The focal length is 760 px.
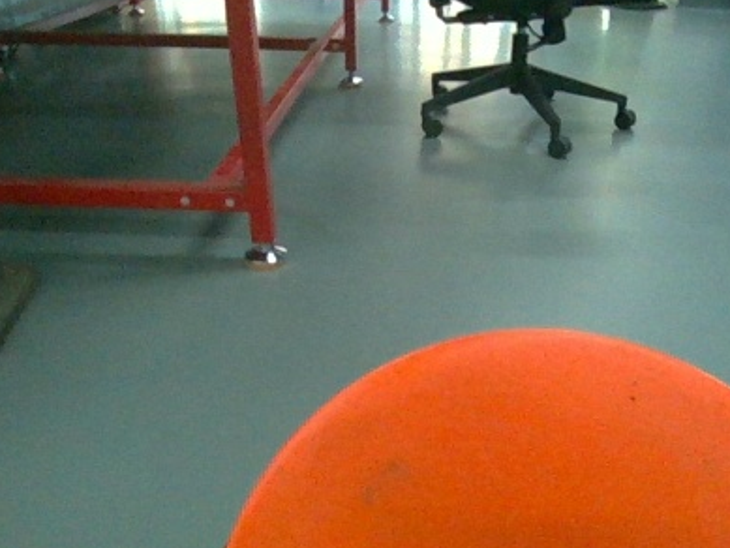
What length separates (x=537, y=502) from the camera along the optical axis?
6.7cm

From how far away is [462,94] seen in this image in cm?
215.6

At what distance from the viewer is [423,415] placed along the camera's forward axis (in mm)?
75

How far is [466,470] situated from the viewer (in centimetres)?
7.0

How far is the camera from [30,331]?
1265mm

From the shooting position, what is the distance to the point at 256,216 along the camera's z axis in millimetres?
1417

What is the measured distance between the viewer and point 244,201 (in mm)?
1402

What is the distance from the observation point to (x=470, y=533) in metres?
0.066

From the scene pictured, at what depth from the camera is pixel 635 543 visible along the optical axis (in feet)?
0.210
